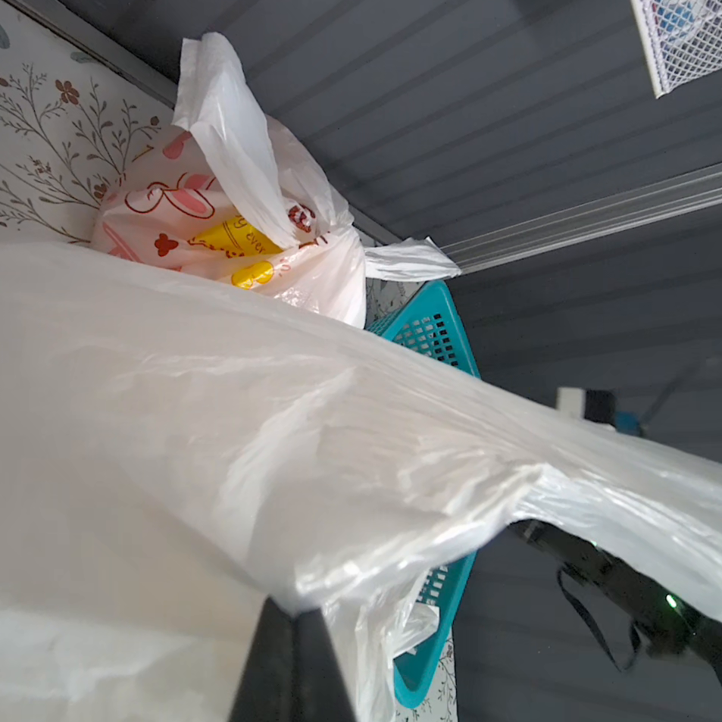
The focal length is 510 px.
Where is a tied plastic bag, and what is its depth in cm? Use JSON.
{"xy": [204, 214], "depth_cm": 35.4}
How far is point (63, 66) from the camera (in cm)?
39.8
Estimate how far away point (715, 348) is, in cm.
60.5
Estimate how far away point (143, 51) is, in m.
0.473
